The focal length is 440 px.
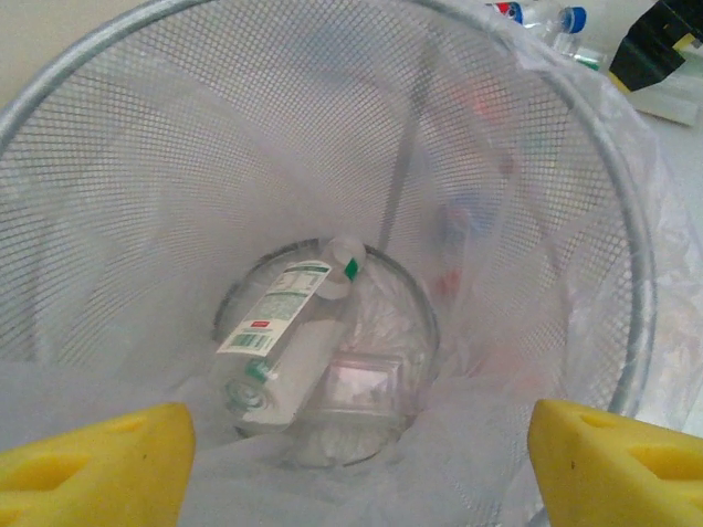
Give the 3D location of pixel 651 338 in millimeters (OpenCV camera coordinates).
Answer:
(102, 26, 146)

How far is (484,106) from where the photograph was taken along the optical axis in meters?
0.21

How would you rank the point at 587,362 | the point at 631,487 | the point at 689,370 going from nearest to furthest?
the point at 631,487, the point at 689,370, the point at 587,362

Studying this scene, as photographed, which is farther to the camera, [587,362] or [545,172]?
[545,172]

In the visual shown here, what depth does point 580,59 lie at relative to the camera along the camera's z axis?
56.5cm

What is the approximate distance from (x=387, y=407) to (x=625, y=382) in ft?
0.87

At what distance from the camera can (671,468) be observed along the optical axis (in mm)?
70

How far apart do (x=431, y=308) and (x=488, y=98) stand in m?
0.24

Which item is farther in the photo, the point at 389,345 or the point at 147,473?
the point at 389,345

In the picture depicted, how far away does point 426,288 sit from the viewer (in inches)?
16.15

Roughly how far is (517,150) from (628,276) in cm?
8.0

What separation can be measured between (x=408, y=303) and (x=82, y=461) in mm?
377

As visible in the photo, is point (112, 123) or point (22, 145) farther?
point (112, 123)

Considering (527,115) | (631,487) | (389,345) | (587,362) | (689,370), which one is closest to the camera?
(631,487)

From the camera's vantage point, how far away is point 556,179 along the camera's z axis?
19.6 cm

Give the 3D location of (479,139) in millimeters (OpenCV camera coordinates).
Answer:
(67, -65, 227)

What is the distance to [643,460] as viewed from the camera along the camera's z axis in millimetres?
69

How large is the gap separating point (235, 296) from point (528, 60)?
0.31 meters

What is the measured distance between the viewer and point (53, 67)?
183mm

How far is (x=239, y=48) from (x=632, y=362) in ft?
0.75

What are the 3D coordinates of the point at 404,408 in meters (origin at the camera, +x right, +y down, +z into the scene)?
(0.047, 0.129, 0.387)

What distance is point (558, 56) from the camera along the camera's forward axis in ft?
0.61

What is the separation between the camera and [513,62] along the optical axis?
0.19 metres
